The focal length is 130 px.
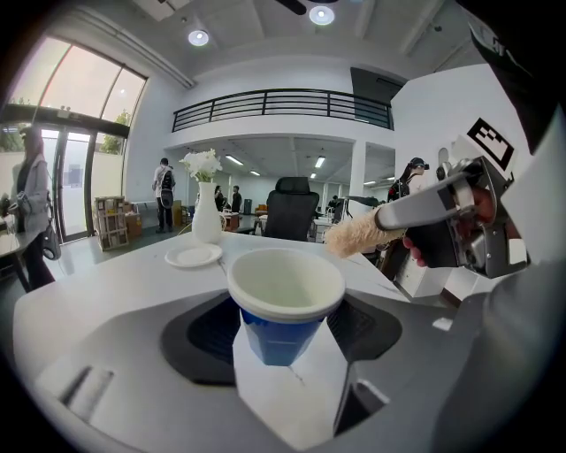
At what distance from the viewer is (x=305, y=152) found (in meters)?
3.94

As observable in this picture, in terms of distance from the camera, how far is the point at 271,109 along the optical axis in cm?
258.3

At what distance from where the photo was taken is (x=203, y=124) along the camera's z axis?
2691 mm

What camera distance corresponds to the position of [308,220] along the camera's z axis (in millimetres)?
1163

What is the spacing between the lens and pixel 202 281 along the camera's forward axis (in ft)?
0.75

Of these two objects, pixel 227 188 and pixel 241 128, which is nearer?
pixel 241 128

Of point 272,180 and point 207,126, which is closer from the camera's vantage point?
point 207,126

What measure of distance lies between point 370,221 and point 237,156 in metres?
5.57

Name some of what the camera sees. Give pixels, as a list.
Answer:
- tapered cup (286,287)

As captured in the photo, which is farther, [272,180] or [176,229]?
[272,180]

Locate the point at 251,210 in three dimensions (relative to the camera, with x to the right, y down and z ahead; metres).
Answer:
(-1.307, -0.598, 5.715)

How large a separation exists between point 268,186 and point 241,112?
10.090 ft

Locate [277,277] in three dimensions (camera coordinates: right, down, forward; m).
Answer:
(-0.003, 0.033, 0.078)

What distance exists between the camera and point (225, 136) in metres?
2.71

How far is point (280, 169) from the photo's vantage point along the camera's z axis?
5.28 m

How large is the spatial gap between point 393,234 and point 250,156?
17.629 feet

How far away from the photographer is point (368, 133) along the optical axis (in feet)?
7.34

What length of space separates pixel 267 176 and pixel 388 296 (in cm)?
566.7
